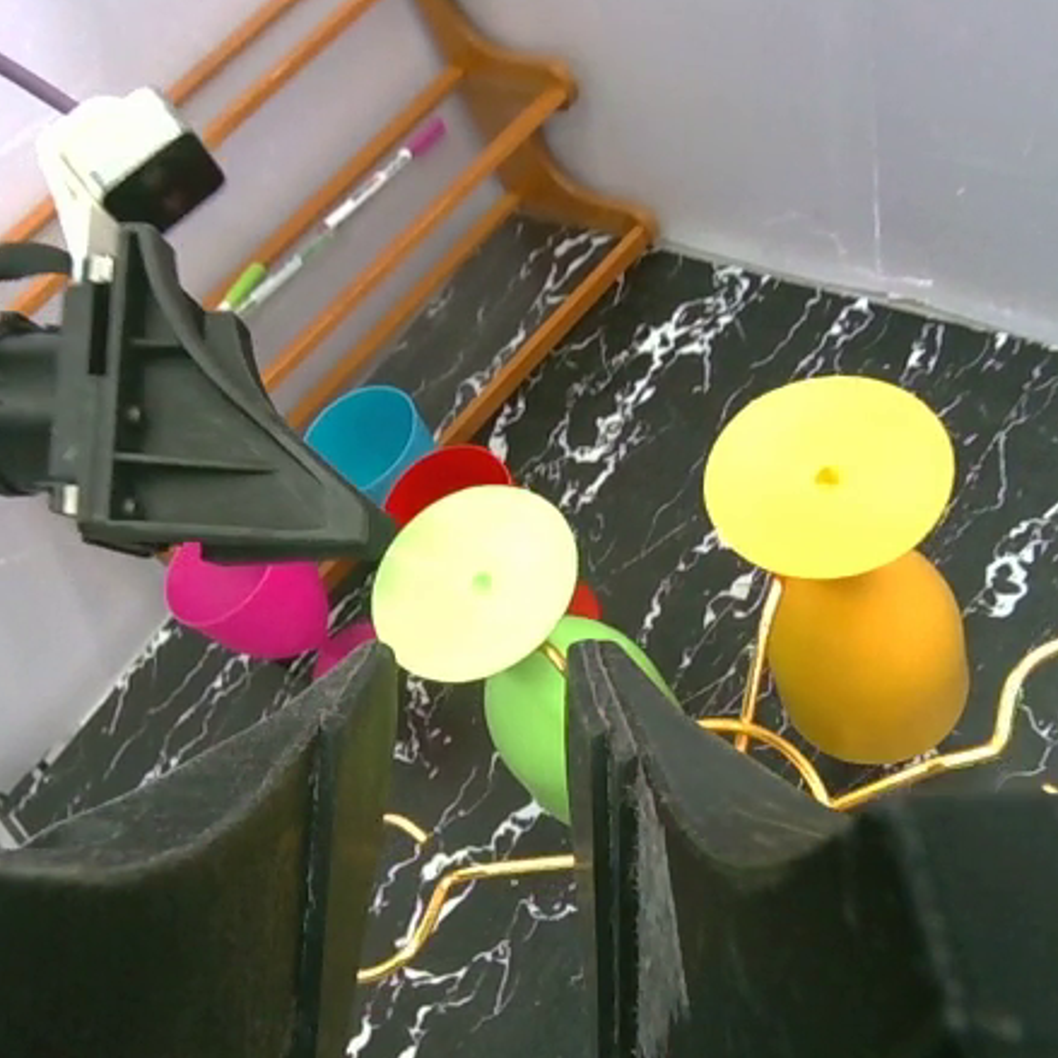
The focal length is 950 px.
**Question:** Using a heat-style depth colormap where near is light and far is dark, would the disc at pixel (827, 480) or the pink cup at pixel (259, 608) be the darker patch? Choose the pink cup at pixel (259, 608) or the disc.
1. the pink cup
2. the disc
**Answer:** 1. the pink cup

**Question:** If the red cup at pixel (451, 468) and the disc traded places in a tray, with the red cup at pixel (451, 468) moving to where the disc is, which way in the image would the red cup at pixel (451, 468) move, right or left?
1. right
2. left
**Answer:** 1. right

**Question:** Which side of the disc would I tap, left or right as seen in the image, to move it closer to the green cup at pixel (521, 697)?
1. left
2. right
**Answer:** 2. right

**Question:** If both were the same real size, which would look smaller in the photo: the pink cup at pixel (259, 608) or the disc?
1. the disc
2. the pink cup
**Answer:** 2. the pink cup

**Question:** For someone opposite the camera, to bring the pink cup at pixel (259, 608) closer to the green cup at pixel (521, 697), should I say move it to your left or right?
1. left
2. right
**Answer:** 1. left

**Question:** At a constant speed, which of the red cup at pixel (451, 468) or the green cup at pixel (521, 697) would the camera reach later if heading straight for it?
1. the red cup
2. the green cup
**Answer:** 1. the red cup

